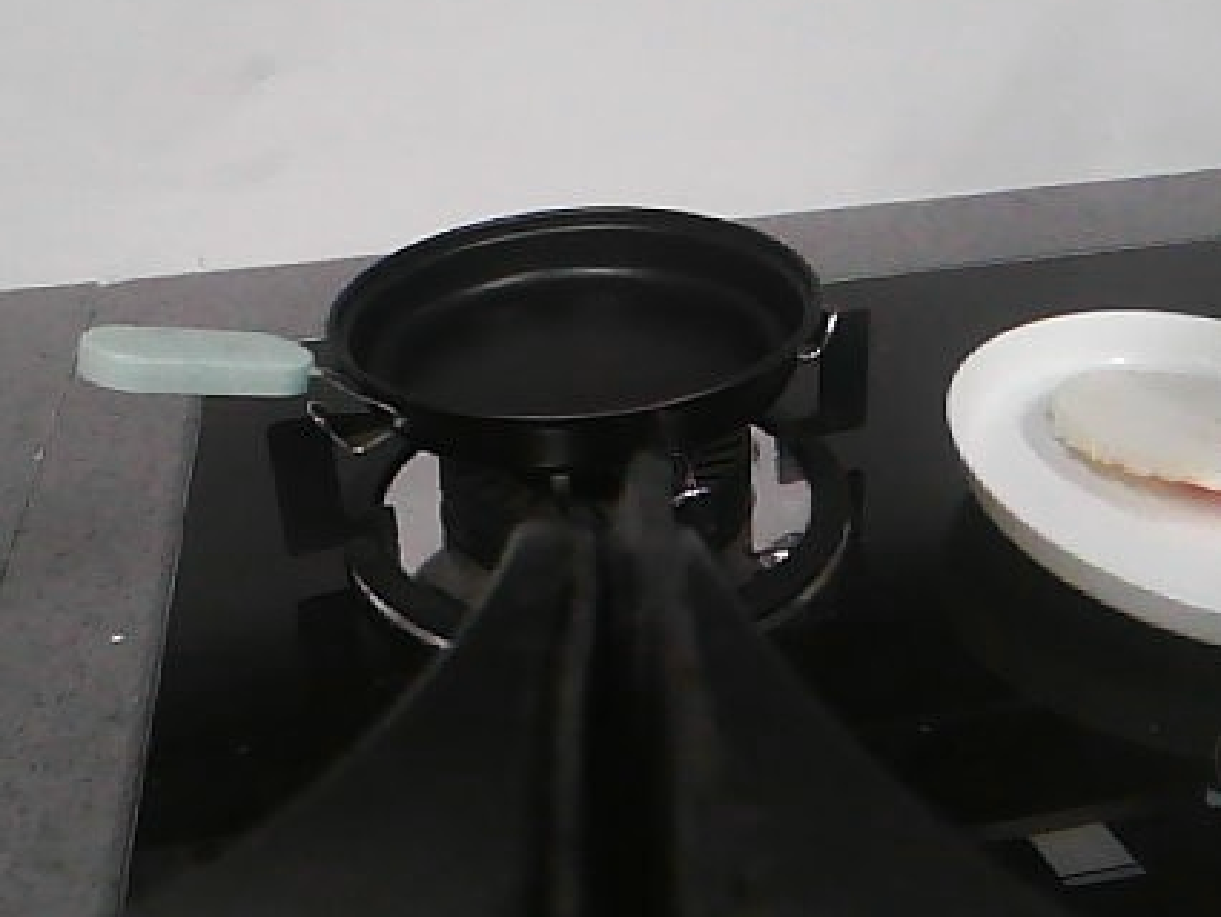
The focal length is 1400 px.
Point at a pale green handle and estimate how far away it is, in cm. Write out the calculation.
Pixel: (118, 356)
Edge pixels: (78, 355), (312, 369)
Apparent size = sqrt((312 - 78)^2 + (369 - 355)^2) = 234 px
Physical size: about 6.3 cm
Distance = focal length * physical size / apparent size = 1400 * 6.3 / 234 = 37.7 cm
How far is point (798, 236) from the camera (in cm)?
74.7
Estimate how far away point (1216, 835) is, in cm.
36.8
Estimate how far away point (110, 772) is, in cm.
40.6
